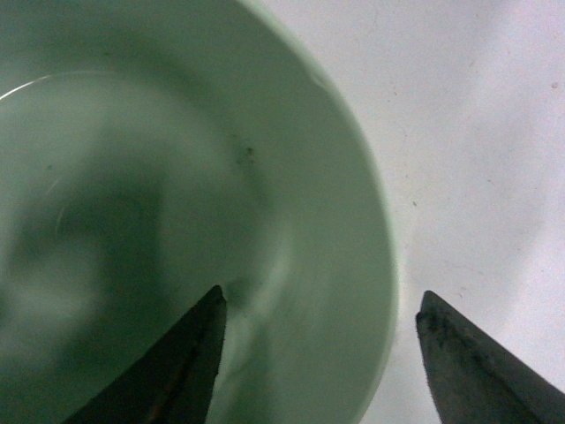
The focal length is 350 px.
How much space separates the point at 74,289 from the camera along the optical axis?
104 mm

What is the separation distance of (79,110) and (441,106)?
0.11m

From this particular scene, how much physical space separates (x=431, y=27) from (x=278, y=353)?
4.48 inches

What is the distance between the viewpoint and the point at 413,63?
0.370ft

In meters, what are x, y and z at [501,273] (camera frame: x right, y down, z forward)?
(0.072, 0.018, 0.119)

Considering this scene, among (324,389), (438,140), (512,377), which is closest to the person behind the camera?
(512,377)

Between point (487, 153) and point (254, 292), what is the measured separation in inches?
3.50

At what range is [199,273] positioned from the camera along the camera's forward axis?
0.11m

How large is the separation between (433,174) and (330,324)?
0.06 metres

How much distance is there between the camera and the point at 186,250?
0.11 meters

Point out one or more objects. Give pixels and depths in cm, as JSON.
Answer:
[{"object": "bowl", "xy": [176, 176], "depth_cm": 10.5}]

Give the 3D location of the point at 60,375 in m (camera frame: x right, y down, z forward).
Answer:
(-0.068, 0.046, 0.104)

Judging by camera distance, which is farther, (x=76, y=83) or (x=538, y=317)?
(x=538, y=317)

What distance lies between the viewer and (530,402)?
64mm

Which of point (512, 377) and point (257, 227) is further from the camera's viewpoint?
point (257, 227)

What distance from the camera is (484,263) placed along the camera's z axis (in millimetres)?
118

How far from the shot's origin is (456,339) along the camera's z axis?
79 millimetres

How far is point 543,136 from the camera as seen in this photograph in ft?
0.39
